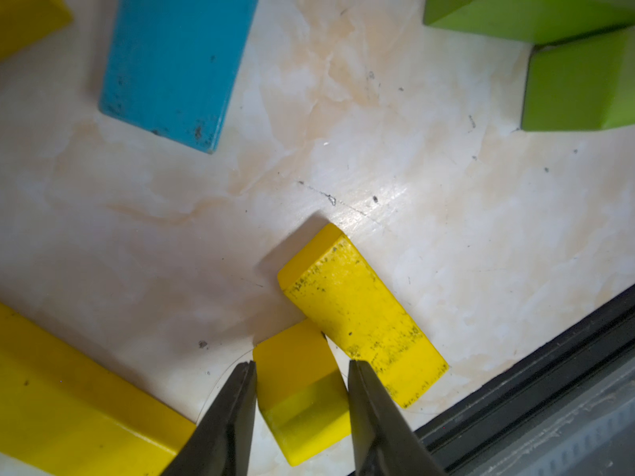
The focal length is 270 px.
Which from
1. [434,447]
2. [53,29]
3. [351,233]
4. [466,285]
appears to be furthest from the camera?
[434,447]

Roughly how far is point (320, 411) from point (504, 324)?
12.6 centimetres

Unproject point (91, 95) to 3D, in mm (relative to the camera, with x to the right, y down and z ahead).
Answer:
(-66, -39, 72)

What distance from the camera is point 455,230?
12.9 centimetres

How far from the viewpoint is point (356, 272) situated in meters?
0.102

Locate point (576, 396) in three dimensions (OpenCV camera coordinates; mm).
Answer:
(178, 102, 201)

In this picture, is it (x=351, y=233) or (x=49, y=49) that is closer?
(x=49, y=49)

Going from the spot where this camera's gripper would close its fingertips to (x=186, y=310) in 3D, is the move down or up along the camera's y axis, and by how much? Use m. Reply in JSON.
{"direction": "up", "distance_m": 0.021}

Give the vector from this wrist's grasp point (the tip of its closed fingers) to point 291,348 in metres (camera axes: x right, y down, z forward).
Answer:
(-0.004, -0.006, 0.009)

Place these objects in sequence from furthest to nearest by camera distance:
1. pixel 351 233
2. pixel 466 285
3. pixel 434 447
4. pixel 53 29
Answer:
1. pixel 434 447
2. pixel 466 285
3. pixel 351 233
4. pixel 53 29

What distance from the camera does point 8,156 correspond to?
0.230 feet

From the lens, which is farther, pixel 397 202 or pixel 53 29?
pixel 397 202

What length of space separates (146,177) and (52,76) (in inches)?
1.31

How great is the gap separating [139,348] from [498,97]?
0.174 metres

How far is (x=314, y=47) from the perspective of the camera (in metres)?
0.087

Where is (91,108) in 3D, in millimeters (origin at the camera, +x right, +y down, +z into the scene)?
(-67, -36, 73)

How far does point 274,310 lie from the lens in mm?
113

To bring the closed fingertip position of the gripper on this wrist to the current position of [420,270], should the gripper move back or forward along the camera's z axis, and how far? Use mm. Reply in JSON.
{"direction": "forward", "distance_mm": 34}

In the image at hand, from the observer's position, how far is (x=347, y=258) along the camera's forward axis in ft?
0.324

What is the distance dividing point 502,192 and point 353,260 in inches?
3.35

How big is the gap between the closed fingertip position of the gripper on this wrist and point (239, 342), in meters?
0.031

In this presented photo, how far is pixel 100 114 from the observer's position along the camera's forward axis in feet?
0.243

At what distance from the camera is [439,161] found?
0.116 meters

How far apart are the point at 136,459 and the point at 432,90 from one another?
0.563 feet

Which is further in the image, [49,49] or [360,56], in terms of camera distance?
[360,56]

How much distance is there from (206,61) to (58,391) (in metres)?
0.105

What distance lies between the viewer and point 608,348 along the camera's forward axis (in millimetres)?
199
